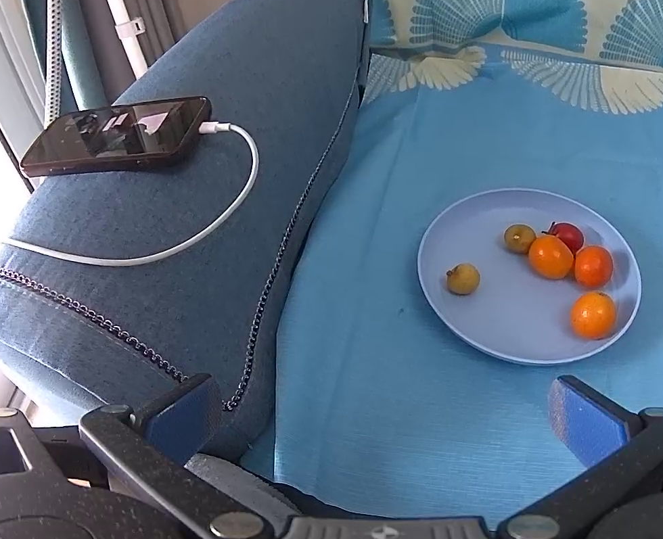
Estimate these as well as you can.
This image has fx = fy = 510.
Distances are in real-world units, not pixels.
<question>What's the length of the vector from point [545, 464] to point [460, 162]?</question>
<answer>That's roughly 34.1 centimeters.</answer>
<question>Depth reading at point [540, 398]?</question>
<answer>The camera is 34.9 centimeters from point [540, 398].</answer>
<question>How far does point [15, 265] lie from the point of view of this shot?</question>
<answer>It's roughly 28.8 centimeters from the lens.</answer>
<question>What's the range from the camera to point [188, 297]?</question>
<answer>Close to 31.7 centimeters.</answer>
<question>Checking: how far is point [467, 349] from my camera right now?</question>
<answer>38.6 centimeters or so.</answer>
<question>Estimate the camera's range to point [545, 464].</question>
<answer>31.6 centimeters, roughly.</answer>
<question>For this image, determine the depth of point [546, 242].</question>
<answer>That's 40.9 centimeters.</answer>
